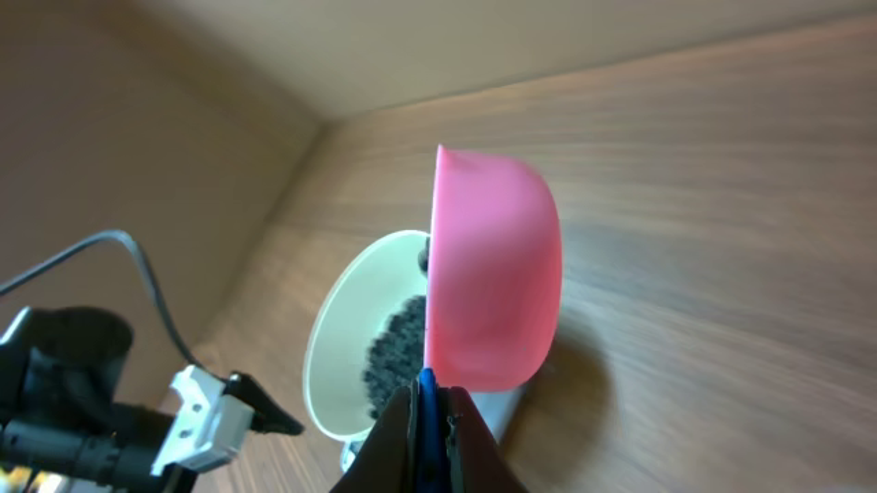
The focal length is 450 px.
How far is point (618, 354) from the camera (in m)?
0.304
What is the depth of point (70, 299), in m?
0.832
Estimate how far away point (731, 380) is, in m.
0.251
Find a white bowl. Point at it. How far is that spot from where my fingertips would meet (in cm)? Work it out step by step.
Where the fingertips would meet: at (433, 408), depth ≈ 9.5 cm
White bowl: at (381, 280), depth ≈ 41.3 cm
Ahead = object depth - fingertip depth = 41.3 - 9.5 = 31.8 cm
Right of the fingertips ≈ -4.8 cm
Down from the fingertips ≈ -0.3 cm
Total distance = √(ahead² + right² + down²) = √(31.8² + (-4.8)² + (-0.3)²) = 32.2 cm
